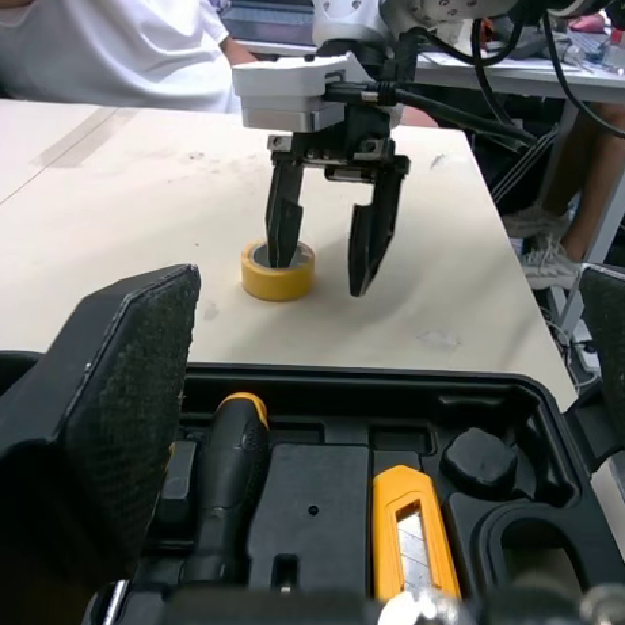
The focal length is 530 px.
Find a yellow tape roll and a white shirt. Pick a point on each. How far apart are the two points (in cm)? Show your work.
Yellow tape roll: at (267, 284), depth ~ 33.7 cm
White shirt: at (110, 53), depth ~ 79.5 cm
Difference in the image plane ~ 49.9 cm
Depth difference = 79.5 - 33.7 = 45.8 cm
Straight-line distance = sqrt(difference in the image plane**2 + depth difference**2) = sqrt(49.9**2 + 45.8**2) = 67.7 cm
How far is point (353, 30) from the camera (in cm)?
29.9
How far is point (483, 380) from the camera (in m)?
0.230
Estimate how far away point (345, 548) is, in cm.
17.7
